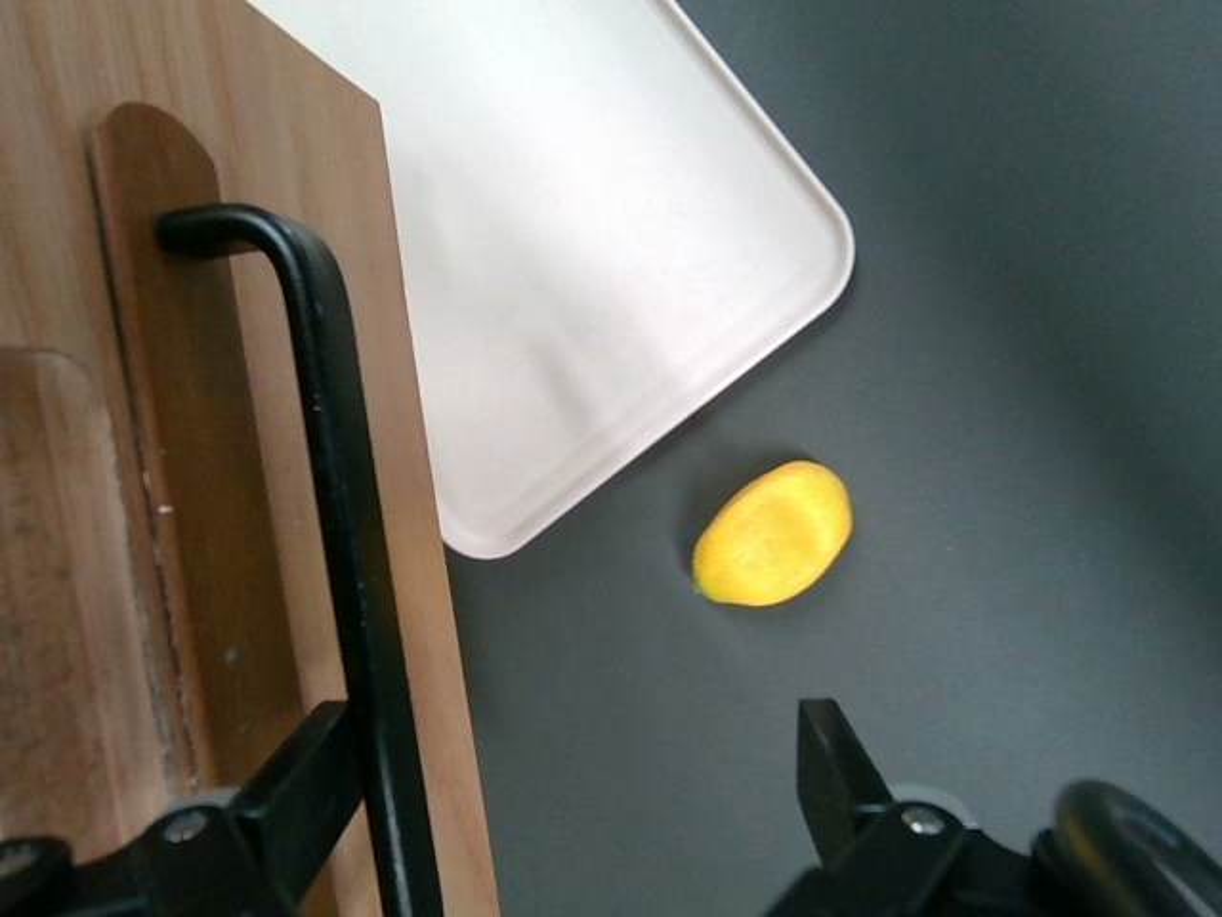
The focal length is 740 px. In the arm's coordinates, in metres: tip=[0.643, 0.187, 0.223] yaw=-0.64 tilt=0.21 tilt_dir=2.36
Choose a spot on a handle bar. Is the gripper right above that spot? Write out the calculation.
Handle bar: pixel (346, 497)
Going straight down, the gripper lands at: (699, 514)
Gap right in the image ≈ -0.034 m
Gap up in the image ≈ 0.049 m
Image right, in the arm's axes = (cos(yaw), sin(yaw)) = (cos(-0.64), sin(-0.64)) = (0.802, -0.597)
Image up, in the arm's axes = (-sin(yaw), cos(yaw)) = (0.597, 0.802)
Move = gap right × image right + gap up × image up = -0.034 × (0.802, -0.597) + 0.049 × (0.597, 0.802) = (0.002, 0.060) m
Target = tip + move = (0.643, 0.187) + (0.002, 0.060) = (0.645, 0.247) m
Length of the move = √(0.002² + 0.060²) = 0.060 m
Lined up (within 0.02 m)? 0.060 ≥ 0.02, so no
